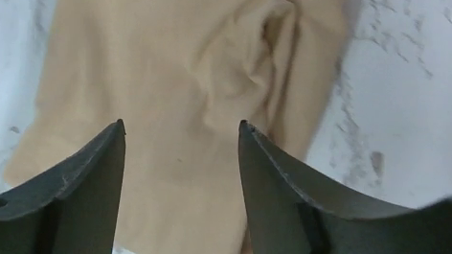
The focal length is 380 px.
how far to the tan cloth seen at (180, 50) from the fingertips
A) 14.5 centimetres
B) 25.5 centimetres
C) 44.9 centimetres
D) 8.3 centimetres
A
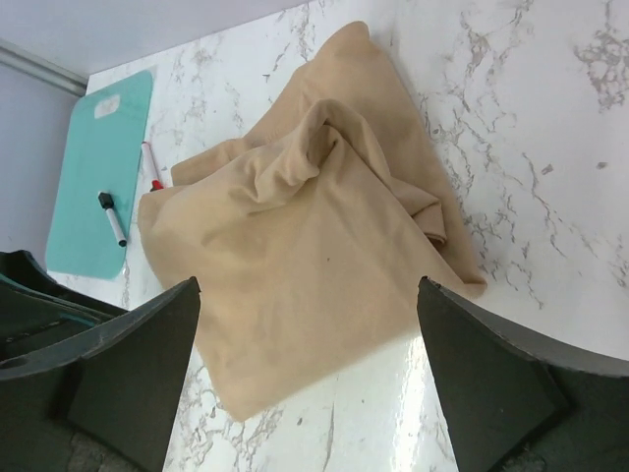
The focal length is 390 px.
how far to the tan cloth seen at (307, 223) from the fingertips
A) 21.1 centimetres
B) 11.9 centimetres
B
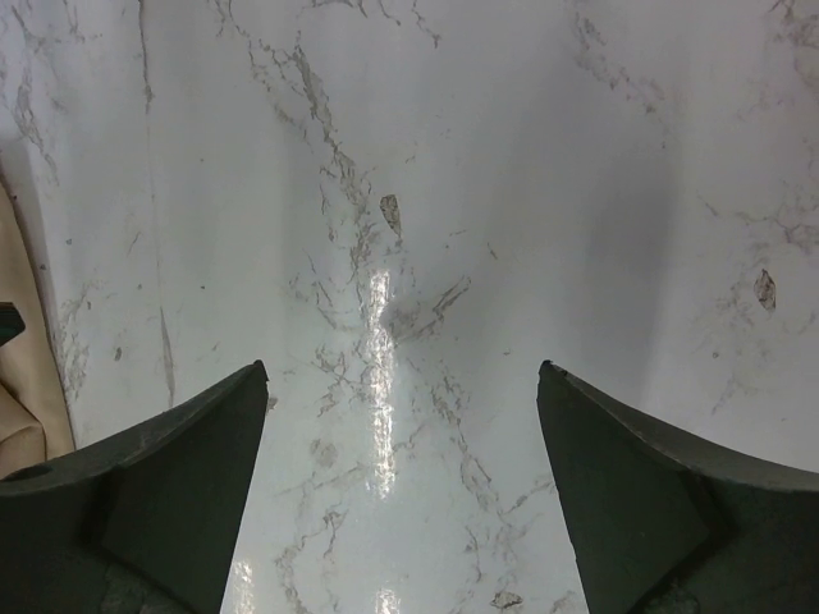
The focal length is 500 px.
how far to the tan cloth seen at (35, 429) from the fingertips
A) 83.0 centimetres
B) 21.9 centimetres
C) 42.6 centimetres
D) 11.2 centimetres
B
